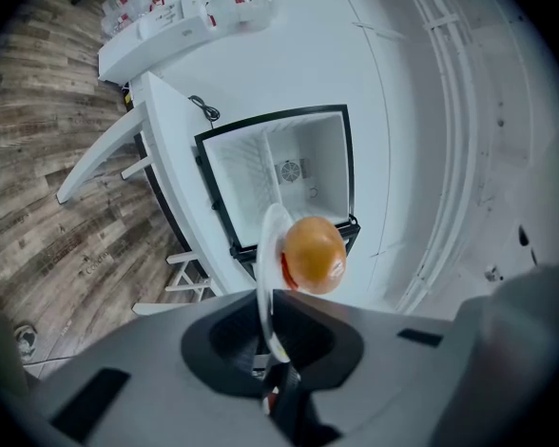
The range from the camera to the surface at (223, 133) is 33.8 centimeters.
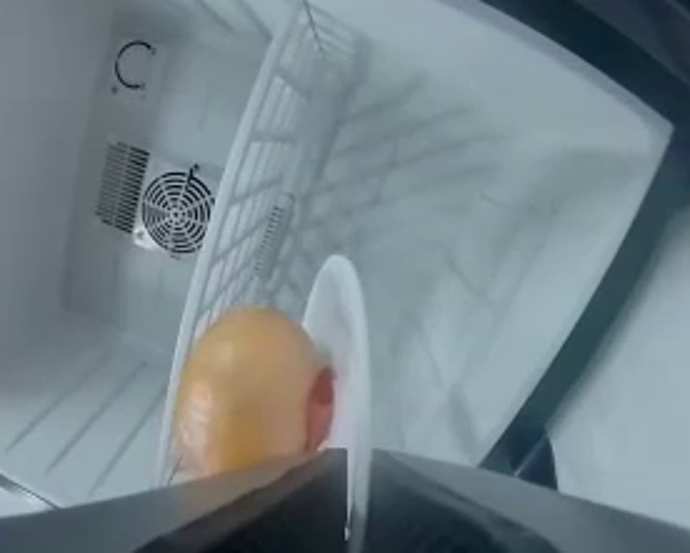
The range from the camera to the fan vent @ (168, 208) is 35.2 centimeters.
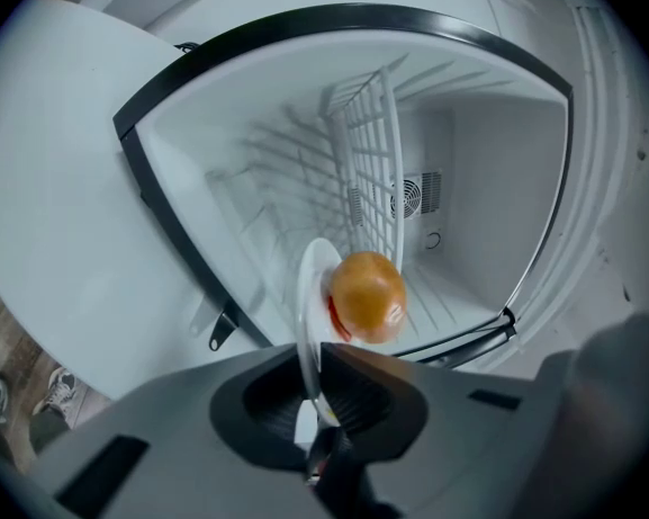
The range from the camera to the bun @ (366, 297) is 12.1 centimeters.
